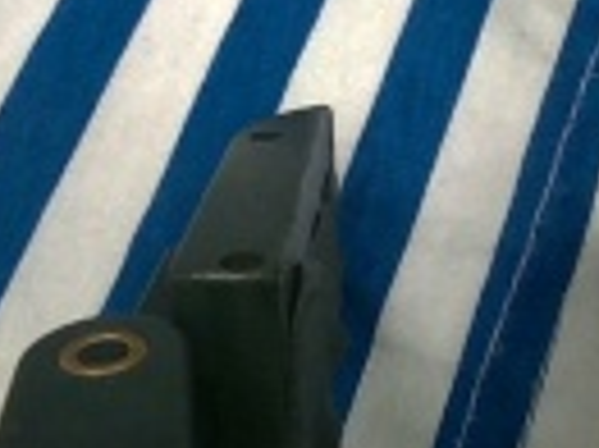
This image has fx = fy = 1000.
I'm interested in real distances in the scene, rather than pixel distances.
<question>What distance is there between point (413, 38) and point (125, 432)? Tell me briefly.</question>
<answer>That's roughly 0.066 m.</answer>
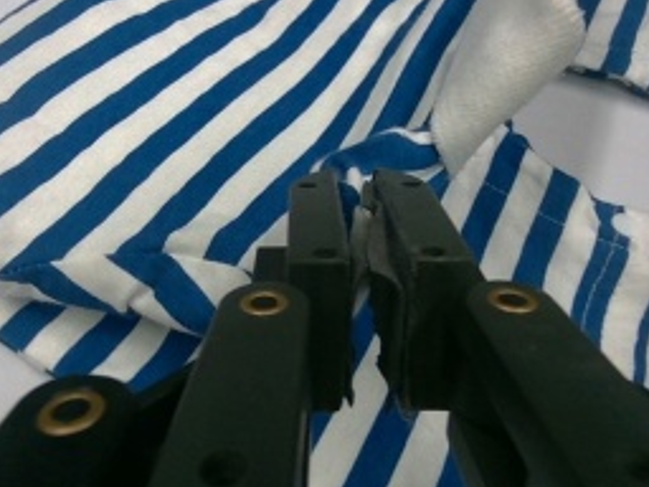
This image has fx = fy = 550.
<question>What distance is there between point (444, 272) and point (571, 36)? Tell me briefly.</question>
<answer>That's roughly 0.088 m.</answer>
